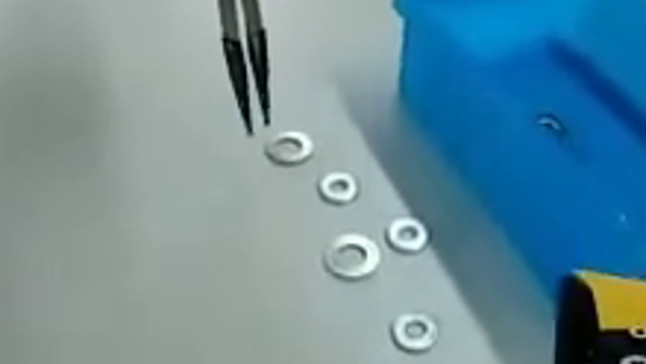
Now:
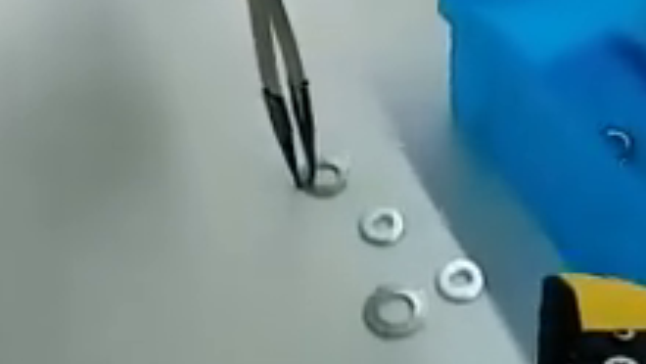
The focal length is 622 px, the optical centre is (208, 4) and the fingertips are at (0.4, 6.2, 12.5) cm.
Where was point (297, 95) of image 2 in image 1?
[254, 42]
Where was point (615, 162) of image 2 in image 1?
[547, 144]
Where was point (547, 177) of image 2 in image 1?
[486, 151]
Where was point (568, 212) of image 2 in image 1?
[504, 183]
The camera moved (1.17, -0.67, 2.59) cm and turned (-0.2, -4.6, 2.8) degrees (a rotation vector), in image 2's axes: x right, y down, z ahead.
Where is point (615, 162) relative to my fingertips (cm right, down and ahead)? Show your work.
Same point in image 1: (547, 144)
Lens distortion: too large to triangulate
Depth: about 13.7 cm
Right of the camera: about 10.9 cm
Down from the camera: about 4.3 cm
Offset = (right, down, depth) - fingertips = (10.9, 4.3, 13.7) - (0.4, 6.2, 12.5) = (10.5, -1.9, 1.2) cm
Between the fingers? no
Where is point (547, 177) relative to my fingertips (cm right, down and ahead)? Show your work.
Same point in image 1: (486, 151)
Lens distortion: too large to triangulate
Depth: about 17.2 cm
Right of the camera: about 10.8 cm
Down from the camera: about 5.5 cm
Offset = (right, down, depth) - fingertips = (10.8, 5.5, 17.2) - (0.4, 6.2, 12.5) = (10.4, -0.7, 4.7) cm
Between the fingers? no
